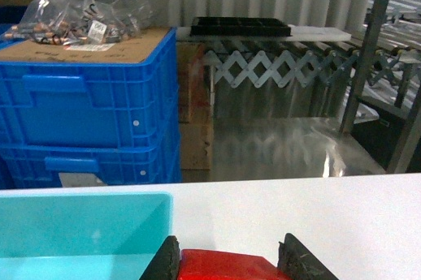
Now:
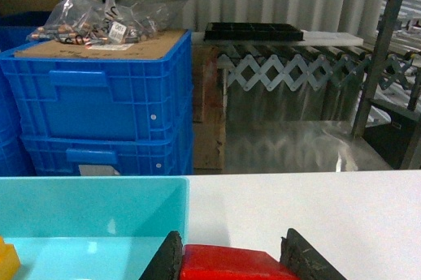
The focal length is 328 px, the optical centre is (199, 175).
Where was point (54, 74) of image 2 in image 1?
[28, 79]
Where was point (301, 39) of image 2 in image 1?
[289, 34]
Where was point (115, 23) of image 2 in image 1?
[94, 21]
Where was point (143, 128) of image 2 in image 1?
[125, 135]
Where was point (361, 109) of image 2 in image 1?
[349, 105]
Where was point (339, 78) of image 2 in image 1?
[327, 74]
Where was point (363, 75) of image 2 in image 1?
[351, 70]
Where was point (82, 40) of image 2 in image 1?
[59, 40]
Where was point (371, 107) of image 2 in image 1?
[359, 104]
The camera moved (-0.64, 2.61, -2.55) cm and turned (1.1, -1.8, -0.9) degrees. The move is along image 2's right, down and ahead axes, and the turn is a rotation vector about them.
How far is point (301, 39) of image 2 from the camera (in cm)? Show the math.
Same point in image 1: (289, 34)
Lens distortion: small
Without the rotation = (289, 34) rotated by (-1.1, 1.8, 0.9) degrees = (302, 42)
Shift in y = 42 − 39 = 3 px, too small to triangulate
Estimated depth ≈ 151.0 cm
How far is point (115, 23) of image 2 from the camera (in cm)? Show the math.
Same point in image 1: (94, 21)
Lens distortion: small
Without the rotation = (94, 21) rotated by (-1.1, 1.8, 0.9) degrees = (108, 28)
Shift in x = 108 − 115 = -7 px, too small to triangulate
Estimated depth ≈ 76.1 cm
